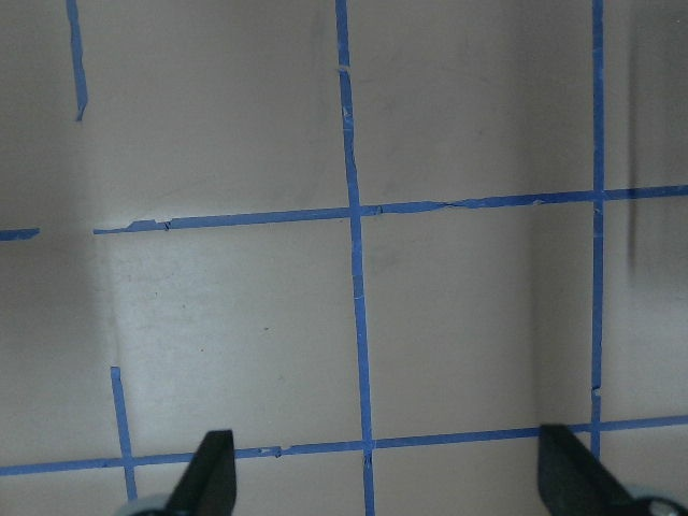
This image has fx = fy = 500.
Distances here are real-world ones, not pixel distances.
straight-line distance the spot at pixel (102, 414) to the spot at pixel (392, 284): 31.9 cm
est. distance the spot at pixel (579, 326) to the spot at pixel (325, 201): 28.3 cm
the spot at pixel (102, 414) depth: 50.2 cm
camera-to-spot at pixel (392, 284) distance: 49.1 cm
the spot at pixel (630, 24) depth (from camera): 46.2 cm
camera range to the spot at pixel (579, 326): 50.1 cm
